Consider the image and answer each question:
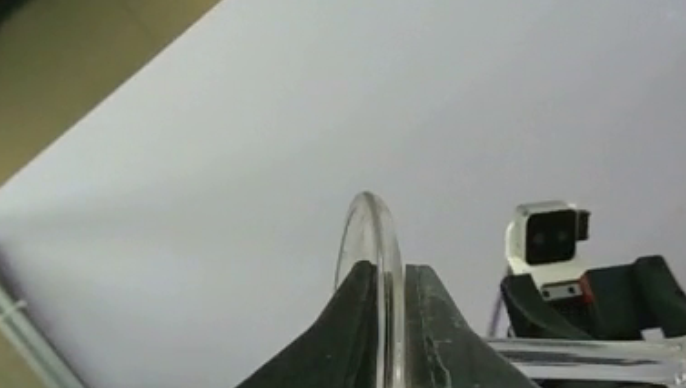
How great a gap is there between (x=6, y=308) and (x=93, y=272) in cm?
10.7

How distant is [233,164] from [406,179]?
204 millimetres

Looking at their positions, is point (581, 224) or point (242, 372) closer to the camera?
point (581, 224)

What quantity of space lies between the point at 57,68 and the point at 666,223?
2011 mm

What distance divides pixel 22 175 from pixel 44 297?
0.149 meters

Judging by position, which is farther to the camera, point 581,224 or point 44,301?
point 44,301

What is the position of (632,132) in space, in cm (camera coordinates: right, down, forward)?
(32.7, -7.0, 86.5)

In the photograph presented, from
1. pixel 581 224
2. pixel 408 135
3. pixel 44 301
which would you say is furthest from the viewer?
pixel 44 301

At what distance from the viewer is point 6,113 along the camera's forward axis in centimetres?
244.2

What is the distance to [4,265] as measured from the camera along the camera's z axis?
981mm

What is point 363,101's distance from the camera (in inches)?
35.76

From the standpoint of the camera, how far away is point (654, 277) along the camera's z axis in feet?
1.776

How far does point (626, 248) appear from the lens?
875 mm

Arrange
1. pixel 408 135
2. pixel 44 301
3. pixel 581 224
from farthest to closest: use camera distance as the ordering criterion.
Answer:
1. pixel 44 301
2. pixel 408 135
3. pixel 581 224

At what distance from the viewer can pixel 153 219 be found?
952 millimetres

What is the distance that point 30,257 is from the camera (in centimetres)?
97.6

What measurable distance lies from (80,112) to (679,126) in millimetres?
1945

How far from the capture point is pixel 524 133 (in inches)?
34.78

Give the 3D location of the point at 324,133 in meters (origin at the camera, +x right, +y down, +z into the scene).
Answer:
(-0.020, -0.070, 0.917)

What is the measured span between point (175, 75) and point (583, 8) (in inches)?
18.78

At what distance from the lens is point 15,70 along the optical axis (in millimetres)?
2431

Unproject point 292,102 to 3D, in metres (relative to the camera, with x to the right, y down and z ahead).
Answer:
(-0.058, -0.106, 0.920)

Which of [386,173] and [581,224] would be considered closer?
[581,224]
